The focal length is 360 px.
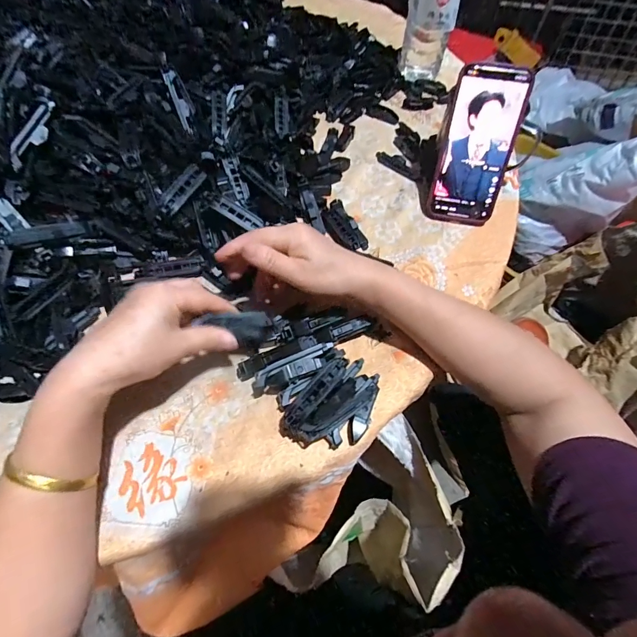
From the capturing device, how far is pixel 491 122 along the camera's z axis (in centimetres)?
39.4

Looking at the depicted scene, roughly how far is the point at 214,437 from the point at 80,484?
0.325 feet

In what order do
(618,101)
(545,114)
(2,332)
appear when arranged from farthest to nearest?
(545,114)
(618,101)
(2,332)

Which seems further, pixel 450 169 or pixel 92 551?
pixel 450 169

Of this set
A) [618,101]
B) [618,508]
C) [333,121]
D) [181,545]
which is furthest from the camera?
[618,101]

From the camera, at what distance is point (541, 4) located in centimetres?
141.4

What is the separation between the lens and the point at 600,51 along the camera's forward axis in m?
1.328

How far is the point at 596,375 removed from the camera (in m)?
0.617

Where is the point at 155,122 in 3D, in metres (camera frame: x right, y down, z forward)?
(-0.186, -0.223, 0.411)

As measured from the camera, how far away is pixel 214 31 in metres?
0.471

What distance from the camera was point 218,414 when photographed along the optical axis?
1.068ft

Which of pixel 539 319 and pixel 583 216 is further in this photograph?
pixel 583 216

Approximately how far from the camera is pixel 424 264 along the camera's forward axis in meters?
0.417

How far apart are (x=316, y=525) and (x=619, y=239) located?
691mm

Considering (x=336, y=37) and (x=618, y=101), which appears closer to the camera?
(x=336, y=37)

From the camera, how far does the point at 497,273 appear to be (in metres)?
0.412

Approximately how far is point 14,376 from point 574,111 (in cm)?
167.7

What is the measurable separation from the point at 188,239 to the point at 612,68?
1.761 meters

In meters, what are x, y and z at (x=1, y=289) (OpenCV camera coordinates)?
(-0.295, -0.027, 0.335)

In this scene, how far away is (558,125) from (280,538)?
1659 mm

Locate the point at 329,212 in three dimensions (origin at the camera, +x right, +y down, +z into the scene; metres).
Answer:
(0.013, -0.127, 0.434)

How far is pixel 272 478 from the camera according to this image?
300 millimetres

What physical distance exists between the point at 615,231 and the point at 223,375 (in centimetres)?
71.0
